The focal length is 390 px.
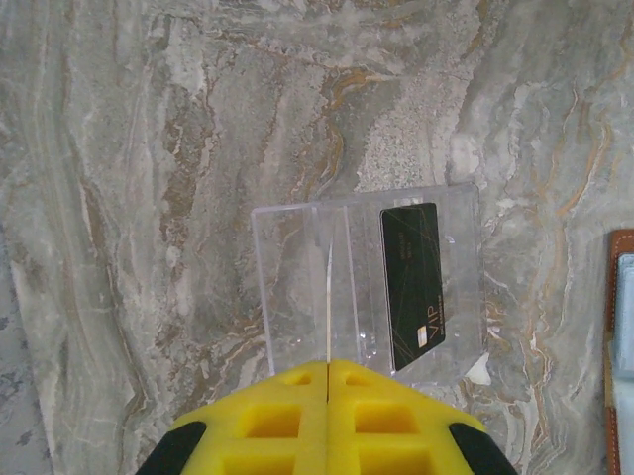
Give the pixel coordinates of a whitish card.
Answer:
(327, 306)

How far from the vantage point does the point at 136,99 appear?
0.297 m

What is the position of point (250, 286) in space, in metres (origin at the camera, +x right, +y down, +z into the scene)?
(-0.053, 0.036, 0.287)

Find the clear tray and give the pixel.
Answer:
[292, 297]

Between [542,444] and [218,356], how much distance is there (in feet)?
0.754

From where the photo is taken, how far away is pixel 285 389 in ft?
0.246

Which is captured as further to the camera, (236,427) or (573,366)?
(573,366)

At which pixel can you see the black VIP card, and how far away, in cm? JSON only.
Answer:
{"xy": [414, 287], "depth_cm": 21.6}

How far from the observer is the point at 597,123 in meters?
0.206

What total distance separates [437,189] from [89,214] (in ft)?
0.927

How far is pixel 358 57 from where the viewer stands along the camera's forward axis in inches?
9.49

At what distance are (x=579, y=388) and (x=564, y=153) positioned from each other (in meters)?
0.137

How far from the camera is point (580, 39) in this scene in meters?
0.204

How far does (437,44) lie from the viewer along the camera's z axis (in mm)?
226

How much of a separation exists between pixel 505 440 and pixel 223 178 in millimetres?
257

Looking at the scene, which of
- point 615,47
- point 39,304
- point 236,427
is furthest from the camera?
point 39,304

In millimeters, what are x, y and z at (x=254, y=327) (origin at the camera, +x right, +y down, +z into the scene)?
(-51, 67, 291)

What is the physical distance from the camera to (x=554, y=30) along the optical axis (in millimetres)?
207

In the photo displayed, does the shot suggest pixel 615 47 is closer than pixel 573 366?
Yes

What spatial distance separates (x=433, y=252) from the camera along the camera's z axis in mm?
231
